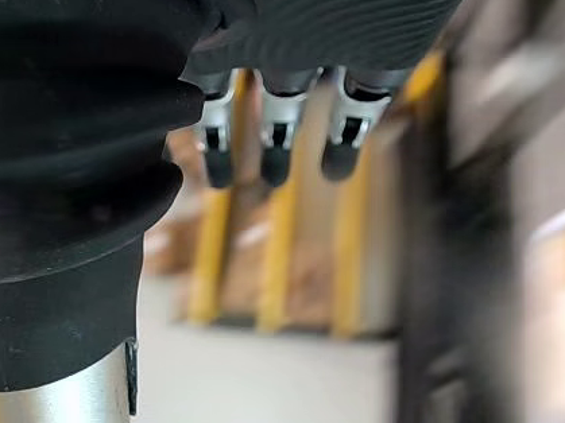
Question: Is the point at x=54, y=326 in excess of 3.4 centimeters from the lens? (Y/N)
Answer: Y.

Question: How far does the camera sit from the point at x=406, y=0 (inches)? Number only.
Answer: 2.7

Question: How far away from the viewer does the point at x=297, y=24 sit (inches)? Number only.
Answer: 2.9

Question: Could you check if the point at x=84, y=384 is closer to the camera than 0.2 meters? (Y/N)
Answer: Y.

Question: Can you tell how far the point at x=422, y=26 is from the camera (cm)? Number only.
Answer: 8.0

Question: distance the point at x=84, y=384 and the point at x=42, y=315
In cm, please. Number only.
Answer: 1.8

